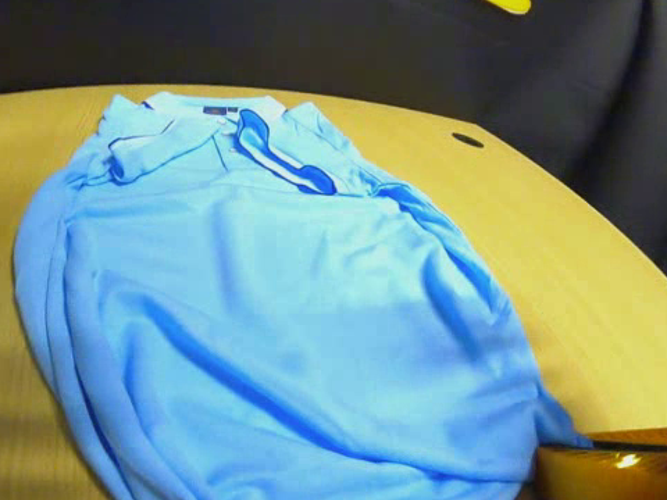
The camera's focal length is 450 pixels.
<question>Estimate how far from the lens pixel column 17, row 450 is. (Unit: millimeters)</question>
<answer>Estimated at 120 millimeters.</answer>
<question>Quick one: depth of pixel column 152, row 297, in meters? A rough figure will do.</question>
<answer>0.19 meters or so.</answer>
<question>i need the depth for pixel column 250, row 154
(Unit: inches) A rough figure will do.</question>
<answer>It's 15 inches away.</answer>
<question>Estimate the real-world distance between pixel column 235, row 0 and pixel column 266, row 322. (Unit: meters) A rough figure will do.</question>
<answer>My estimate is 0.52 meters.</answer>
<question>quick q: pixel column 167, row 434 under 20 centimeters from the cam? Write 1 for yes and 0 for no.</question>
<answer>1</answer>
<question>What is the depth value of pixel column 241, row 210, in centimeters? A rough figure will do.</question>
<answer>Around 29 centimeters.</answer>
